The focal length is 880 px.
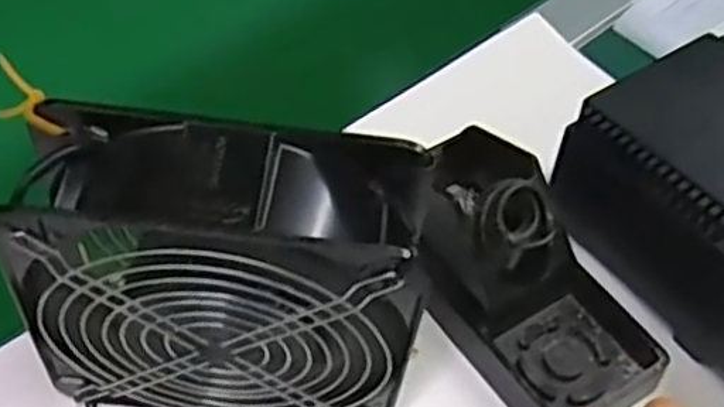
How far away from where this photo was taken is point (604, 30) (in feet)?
1.937

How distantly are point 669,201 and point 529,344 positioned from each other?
0.095 metres

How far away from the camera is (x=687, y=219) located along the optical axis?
403 millimetres

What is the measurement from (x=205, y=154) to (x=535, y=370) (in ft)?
0.669

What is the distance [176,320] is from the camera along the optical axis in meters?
0.328

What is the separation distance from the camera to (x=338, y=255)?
0.291 m

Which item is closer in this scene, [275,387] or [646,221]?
[275,387]

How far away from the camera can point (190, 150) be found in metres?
0.308

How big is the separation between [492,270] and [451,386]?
0.209 ft

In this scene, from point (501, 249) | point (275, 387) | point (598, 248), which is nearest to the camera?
point (275, 387)

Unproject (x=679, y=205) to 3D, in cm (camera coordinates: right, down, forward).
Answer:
(14.5, 0.1, 40.6)

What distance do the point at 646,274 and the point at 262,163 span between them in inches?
8.94

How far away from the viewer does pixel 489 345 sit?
1.359ft

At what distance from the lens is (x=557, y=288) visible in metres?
0.451

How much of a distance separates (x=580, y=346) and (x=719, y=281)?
0.071 metres

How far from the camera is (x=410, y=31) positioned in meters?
1.135

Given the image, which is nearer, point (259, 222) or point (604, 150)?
point (259, 222)

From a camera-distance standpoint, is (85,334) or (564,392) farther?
(564,392)

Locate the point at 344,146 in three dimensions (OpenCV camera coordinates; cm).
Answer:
(-0.7, -2.1, 32.2)

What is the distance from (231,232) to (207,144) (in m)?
0.039

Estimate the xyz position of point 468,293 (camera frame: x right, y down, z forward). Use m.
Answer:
(0.051, 0.043, 0.423)

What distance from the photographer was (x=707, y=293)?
1.351 feet

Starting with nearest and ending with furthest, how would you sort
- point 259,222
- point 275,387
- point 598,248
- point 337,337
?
point 259,222
point 337,337
point 275,387
point 598,248
